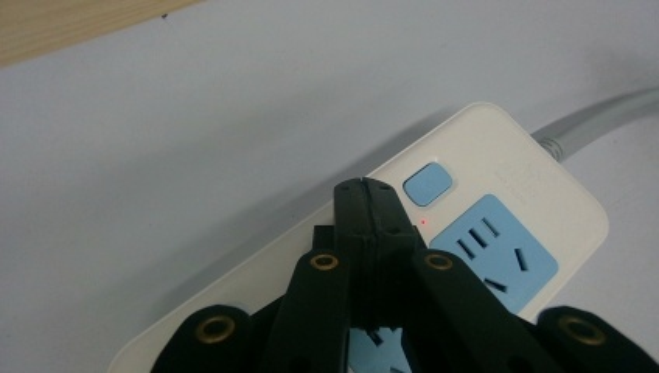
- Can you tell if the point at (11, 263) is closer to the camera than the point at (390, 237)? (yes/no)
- No
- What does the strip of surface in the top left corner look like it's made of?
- Light-coloured wood
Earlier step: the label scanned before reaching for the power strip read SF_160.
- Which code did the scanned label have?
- SF_160
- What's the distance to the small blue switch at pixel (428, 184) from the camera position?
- 12.1 centimeters
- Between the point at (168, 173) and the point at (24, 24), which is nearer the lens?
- The point at (168, 173)
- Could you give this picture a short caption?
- Black gripper over a power strip
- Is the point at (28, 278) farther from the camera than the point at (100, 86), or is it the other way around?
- The point at (100, 86)
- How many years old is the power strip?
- The photo doesn't show how old the power strip is.
